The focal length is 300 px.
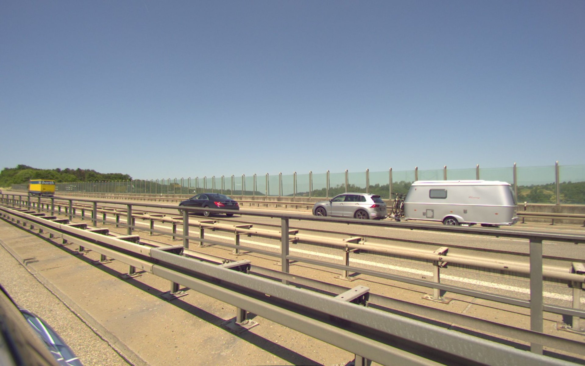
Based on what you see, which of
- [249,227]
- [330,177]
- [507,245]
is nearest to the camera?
[249,227]

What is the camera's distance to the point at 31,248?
713cm

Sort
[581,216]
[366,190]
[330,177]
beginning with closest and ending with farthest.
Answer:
[581,216] < [366,190] < [330,177]

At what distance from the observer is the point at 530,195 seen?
11.7 metres

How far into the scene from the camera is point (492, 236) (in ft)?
39.7

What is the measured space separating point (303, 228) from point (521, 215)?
28.0 ft

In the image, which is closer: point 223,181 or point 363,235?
point 363,235

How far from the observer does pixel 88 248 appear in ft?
22.4

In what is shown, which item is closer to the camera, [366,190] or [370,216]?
[370,216]

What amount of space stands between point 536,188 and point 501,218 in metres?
1.63

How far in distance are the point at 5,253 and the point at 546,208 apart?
654 inches

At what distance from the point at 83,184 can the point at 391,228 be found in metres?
84.2

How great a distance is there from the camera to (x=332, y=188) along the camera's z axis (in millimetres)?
27939

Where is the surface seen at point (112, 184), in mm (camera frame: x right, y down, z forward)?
(-36622, 534, 63401)

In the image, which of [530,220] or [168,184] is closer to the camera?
[530,220]

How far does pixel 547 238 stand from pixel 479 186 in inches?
116

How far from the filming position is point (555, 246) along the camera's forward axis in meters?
9.57

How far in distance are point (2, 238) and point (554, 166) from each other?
25406 millimetres

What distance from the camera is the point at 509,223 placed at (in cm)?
1206

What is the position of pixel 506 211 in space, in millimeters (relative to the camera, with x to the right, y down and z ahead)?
(8708, 1143, 12097)

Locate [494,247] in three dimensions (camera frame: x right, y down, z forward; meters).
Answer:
(6.21, 1.89, 9.11)

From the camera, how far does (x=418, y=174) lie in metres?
22.7

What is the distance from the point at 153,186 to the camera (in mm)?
51518
